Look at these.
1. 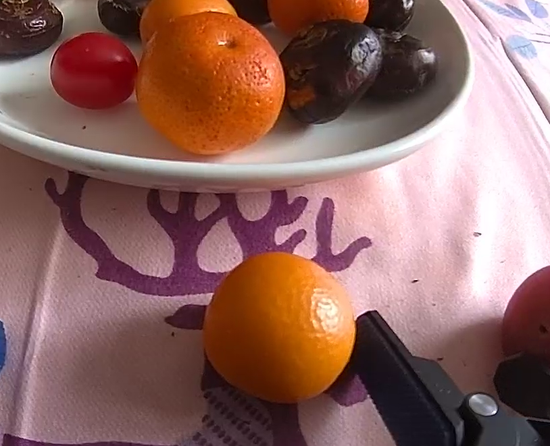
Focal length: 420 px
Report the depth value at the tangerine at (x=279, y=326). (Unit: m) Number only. 0.086
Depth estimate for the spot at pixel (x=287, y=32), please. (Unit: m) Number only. 0.169
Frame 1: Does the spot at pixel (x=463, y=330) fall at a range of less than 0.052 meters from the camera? No
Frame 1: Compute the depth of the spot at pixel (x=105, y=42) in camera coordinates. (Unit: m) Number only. 0.125
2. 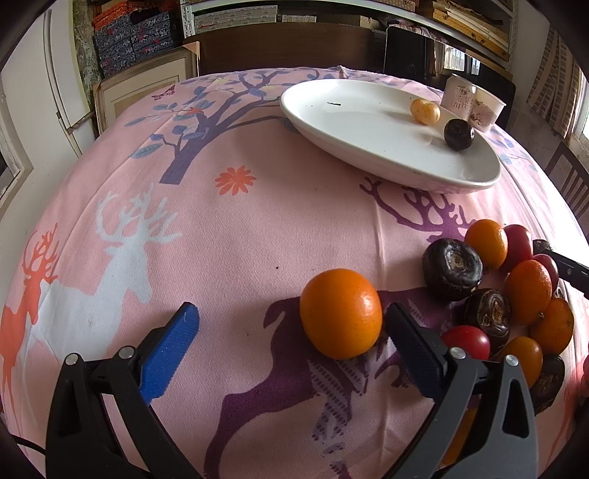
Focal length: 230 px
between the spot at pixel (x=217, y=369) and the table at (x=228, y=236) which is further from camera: table at (x=228, y=236)
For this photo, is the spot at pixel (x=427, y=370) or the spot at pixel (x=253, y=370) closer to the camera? spot at pixel (x=427, y=370)
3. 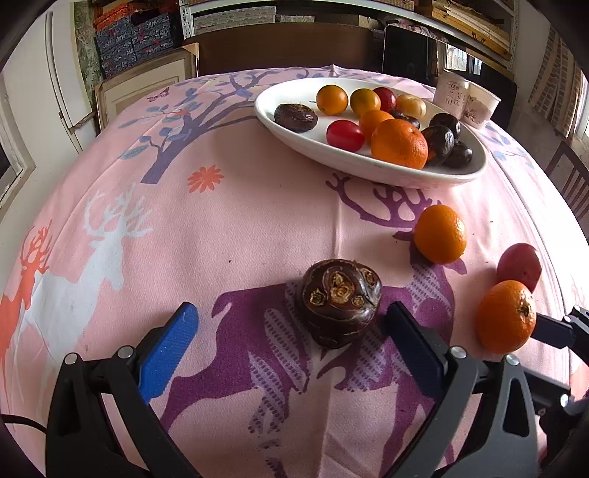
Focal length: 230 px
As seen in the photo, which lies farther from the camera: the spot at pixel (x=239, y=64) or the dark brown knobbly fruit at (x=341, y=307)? spot at pixel (x=239, y=64)
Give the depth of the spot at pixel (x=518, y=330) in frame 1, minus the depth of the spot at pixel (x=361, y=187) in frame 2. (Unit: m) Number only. -0.049
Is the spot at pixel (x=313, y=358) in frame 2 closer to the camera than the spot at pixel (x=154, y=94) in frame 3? Yes
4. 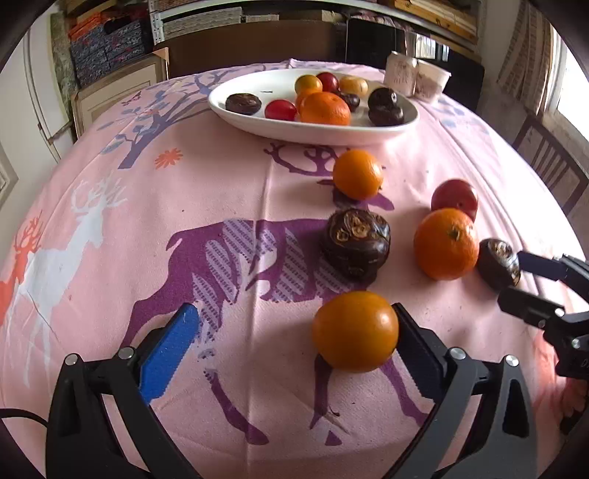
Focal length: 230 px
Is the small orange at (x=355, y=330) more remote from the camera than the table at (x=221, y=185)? No
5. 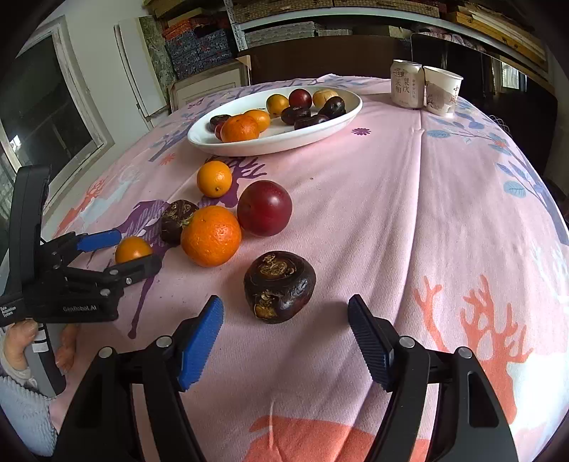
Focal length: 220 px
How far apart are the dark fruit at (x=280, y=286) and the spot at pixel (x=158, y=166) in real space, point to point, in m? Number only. 0.317
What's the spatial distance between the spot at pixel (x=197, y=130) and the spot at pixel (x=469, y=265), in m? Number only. 0.367
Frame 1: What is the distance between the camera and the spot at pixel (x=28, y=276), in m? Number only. 0.109
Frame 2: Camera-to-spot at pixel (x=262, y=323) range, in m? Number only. 0.109
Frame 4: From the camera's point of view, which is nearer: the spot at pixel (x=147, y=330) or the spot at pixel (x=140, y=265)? spot at pixel (x=147, y=330)
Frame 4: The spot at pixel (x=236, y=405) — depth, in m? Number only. 0.085
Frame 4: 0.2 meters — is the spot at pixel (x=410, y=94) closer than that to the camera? No
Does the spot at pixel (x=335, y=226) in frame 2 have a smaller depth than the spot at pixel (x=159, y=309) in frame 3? No
